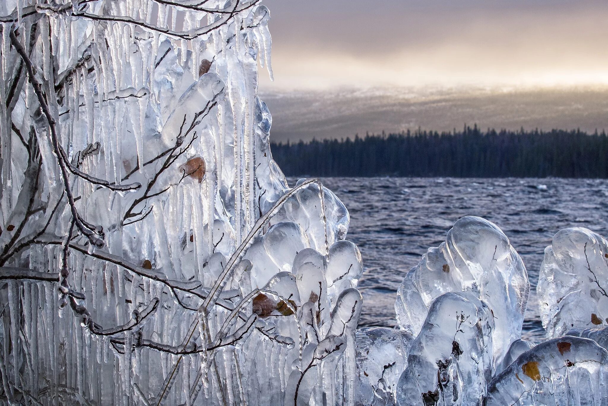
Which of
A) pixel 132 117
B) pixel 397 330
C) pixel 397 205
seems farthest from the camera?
pixel 397 205

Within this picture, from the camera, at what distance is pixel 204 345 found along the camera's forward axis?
10.3ft

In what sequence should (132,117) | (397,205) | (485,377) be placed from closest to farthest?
(132,117), (485,377), (397,205)

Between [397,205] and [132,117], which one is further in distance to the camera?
[397,205]

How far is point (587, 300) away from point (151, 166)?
4.13 metres

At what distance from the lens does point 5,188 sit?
3244mm

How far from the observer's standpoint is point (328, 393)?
12.1 feet

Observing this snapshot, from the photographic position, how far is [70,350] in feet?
11.3

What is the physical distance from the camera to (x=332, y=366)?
3.63 m

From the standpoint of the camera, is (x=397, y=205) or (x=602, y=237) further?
(x=397, y=205)

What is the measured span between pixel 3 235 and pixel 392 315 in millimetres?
7986

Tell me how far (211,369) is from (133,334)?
27.0 inches

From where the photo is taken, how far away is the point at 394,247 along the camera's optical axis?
62.5 feet

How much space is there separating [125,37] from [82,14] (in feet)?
1.09

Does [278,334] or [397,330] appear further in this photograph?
[397,330]

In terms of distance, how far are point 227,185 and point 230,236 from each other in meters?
0.81

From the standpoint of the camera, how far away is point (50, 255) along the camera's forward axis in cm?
328

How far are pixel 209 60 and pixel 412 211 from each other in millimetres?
28915

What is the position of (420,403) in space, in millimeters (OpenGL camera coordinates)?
(786, -1358, -3891)

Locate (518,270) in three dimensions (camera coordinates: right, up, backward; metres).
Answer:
(1.84, -0.58, -4.94)

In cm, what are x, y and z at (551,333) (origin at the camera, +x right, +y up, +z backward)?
(239, -126, -554)

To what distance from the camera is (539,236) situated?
22578 millimetres

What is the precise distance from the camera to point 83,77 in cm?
311
